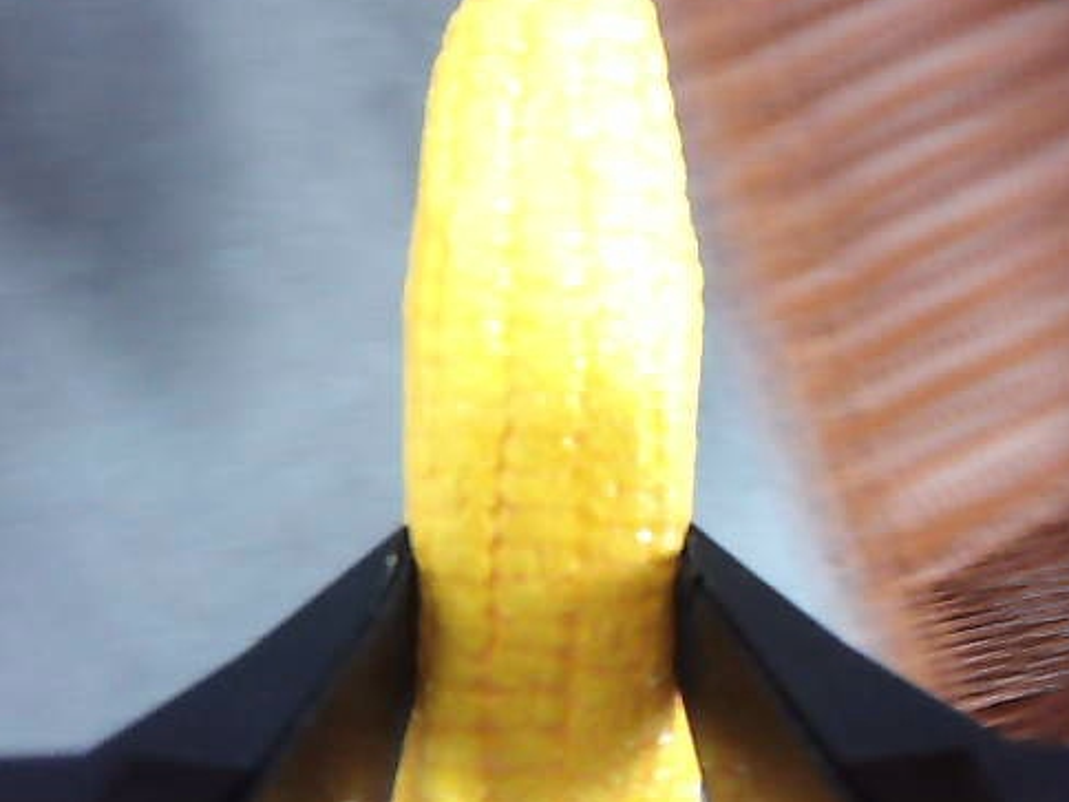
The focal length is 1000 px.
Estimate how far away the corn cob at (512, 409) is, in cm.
13.4
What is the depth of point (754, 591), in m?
0.135
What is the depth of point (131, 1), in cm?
36.5
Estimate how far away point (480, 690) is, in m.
0.134
